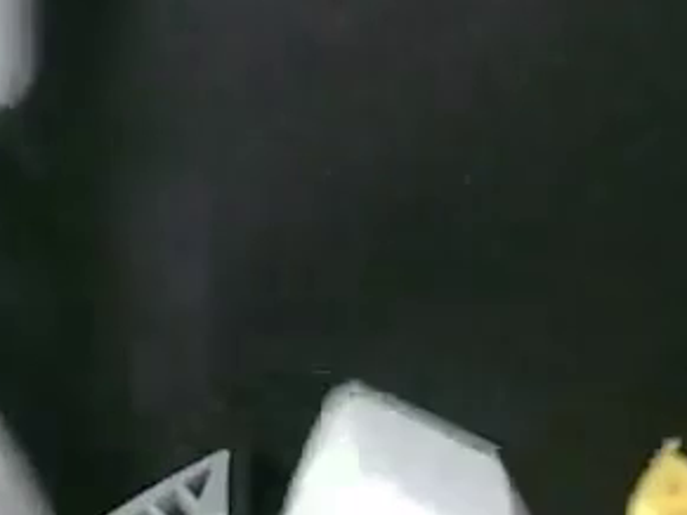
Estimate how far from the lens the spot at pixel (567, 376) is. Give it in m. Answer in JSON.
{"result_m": 0.112}
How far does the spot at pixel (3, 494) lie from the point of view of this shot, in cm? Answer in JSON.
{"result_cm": 10.7}
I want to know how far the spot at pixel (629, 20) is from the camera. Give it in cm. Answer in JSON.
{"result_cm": 10.5}
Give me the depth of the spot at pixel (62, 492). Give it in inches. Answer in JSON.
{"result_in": 4.6}
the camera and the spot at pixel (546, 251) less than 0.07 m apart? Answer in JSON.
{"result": false}
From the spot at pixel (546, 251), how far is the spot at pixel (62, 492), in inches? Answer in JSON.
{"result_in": 2.3}
